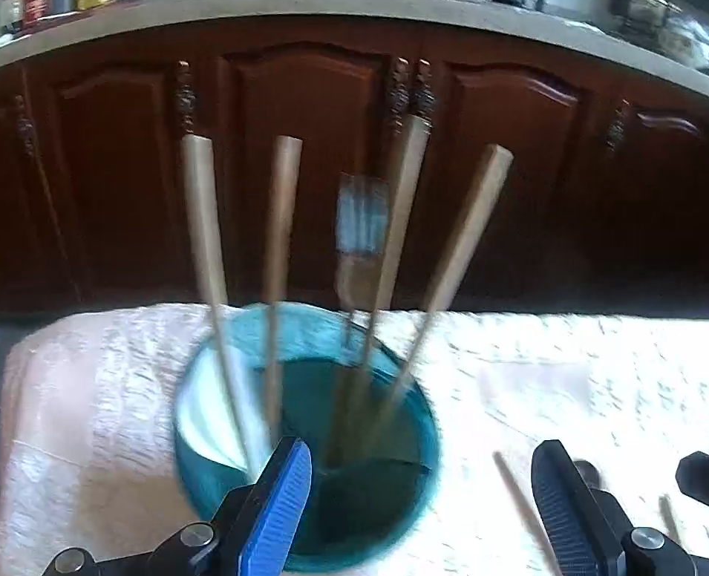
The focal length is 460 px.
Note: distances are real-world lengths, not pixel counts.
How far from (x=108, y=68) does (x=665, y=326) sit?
97.5 centimetres

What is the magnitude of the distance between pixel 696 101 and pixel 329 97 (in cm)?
77.1

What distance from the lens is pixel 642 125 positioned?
781mm

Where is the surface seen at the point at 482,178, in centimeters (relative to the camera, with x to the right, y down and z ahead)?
(4.9, -4.4, 17.2)

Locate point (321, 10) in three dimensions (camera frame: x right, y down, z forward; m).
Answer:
(-0.071, -0.471, 0.675)

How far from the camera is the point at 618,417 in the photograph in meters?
0.324

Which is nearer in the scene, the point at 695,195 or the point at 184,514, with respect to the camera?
the point at 184,514

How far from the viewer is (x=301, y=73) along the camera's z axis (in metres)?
0.760

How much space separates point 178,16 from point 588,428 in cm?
85.6

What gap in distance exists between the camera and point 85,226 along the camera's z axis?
0.930 meters

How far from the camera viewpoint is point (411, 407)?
0.699 feet

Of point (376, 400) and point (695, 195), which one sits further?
point (695, 195)

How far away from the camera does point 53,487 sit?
24.7cm

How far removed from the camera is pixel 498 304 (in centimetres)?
108.6

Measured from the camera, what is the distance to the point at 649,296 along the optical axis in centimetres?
104.7

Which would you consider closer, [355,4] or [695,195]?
[355,4]

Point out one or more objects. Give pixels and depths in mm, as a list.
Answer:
- teal-rimmed utensil holder [366,499]: 202 mm

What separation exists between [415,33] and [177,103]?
452 mm
